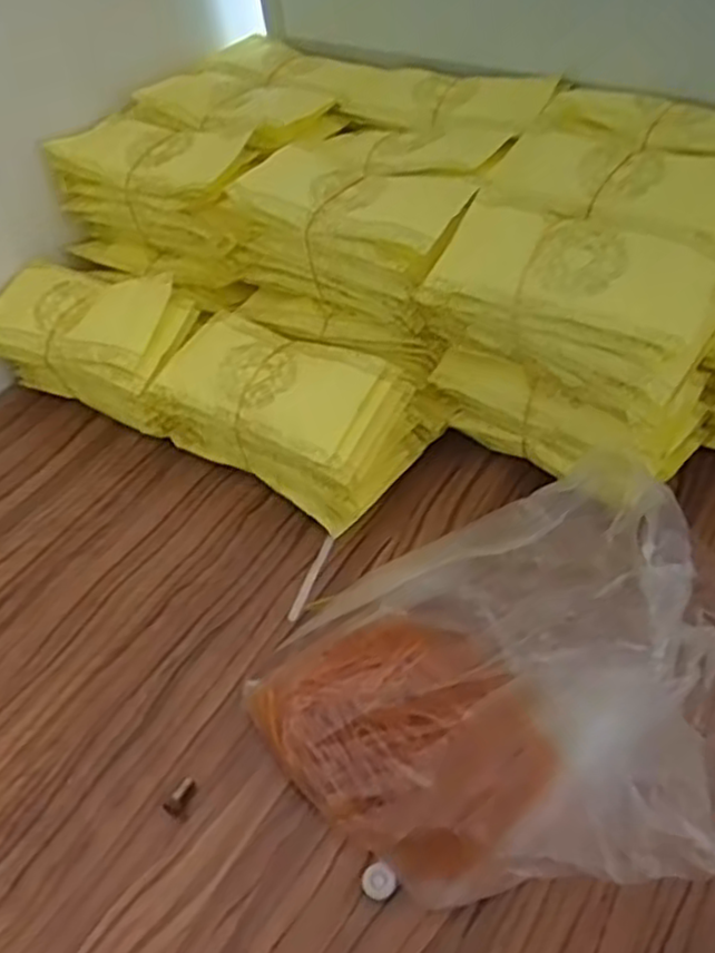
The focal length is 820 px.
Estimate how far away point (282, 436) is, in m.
0.569
